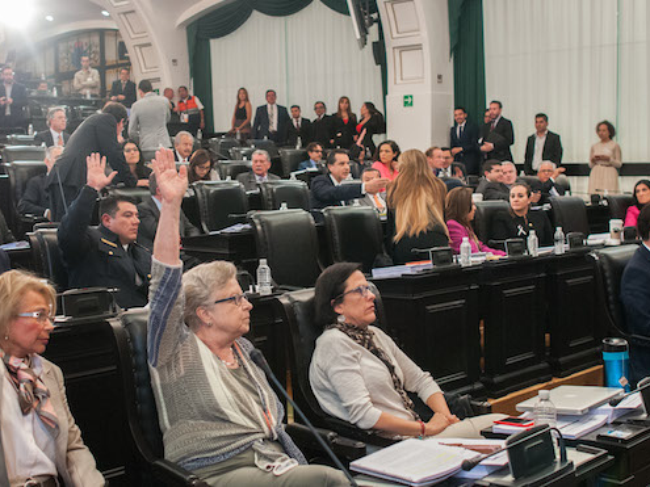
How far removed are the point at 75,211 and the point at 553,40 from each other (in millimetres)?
8381

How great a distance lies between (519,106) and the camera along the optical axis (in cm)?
1061

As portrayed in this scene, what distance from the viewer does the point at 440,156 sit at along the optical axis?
25.9ft

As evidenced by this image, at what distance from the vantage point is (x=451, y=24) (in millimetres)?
10734

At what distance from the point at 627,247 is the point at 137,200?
275cm

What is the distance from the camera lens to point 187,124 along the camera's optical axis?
38.2 feet

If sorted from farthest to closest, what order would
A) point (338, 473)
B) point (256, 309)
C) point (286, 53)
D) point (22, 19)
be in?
point (22, 19) → point (286, 53) → point (256, 309) → point (338, 473)

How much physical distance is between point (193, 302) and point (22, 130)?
889 cm

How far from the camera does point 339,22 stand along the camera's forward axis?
1249cm

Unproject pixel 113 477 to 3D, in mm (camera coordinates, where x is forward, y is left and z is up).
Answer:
(2691, 716, -792)

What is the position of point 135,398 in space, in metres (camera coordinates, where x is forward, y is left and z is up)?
(2.19, 0.52, -0.43)

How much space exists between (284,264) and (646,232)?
178 centimetres

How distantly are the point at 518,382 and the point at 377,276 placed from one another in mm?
999

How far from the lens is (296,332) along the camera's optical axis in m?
2.65

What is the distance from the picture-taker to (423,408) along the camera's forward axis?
9.36 ft

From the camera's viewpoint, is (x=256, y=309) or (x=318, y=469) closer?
(x=318, y=469)

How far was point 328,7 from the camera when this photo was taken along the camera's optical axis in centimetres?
1224

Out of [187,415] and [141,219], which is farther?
[141,219]

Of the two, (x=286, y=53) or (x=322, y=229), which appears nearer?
(x=322, y=229)

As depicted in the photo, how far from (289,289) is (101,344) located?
49.2 inches

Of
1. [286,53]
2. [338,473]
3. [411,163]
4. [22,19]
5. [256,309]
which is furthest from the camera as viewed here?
[22,19]

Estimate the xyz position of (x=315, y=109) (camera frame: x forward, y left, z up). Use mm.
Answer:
(11757, 136, 1958)

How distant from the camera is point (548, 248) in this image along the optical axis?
4.74 meters
